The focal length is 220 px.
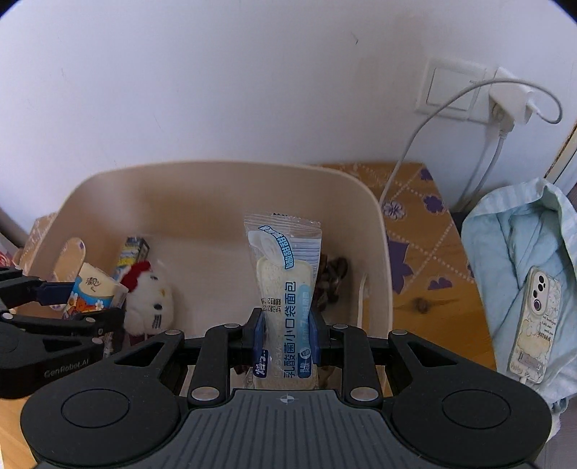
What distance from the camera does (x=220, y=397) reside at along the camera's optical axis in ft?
0.168

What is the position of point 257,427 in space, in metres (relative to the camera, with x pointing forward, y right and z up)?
(0.041, -0.008, -0.046)

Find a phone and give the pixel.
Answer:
(536, 318)

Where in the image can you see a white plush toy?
(150, 299)

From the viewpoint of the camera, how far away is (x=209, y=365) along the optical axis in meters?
0.065

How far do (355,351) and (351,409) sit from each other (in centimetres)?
2.9

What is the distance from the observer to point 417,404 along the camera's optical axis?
1.67 inches

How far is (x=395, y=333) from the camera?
8.5cm

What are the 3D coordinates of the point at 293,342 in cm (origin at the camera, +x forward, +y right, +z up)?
(11.4, 0.3, -5.4)

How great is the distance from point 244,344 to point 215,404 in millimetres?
40

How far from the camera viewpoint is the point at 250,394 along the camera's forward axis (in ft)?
0.176

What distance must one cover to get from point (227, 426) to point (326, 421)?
25 millimetres

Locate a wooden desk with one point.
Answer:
(433, 299)

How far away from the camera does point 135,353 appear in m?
0.066

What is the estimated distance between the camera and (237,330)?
95 mm

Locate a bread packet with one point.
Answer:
(285, 289)

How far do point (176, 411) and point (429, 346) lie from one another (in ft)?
0.305

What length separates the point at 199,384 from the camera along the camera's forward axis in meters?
0.055
